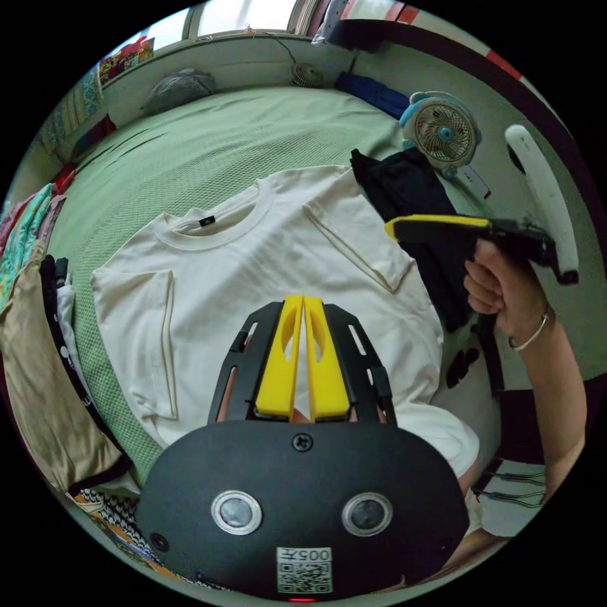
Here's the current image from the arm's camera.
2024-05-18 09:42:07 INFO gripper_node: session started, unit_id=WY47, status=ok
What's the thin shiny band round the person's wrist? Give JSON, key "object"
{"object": "bracelet"}
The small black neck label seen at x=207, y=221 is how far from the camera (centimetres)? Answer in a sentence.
It's 21.7 cm away.
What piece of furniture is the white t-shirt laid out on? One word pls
Bed
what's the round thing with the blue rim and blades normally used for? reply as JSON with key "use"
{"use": "blowing air to cool people or a room"}
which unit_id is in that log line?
unit_id is WY47
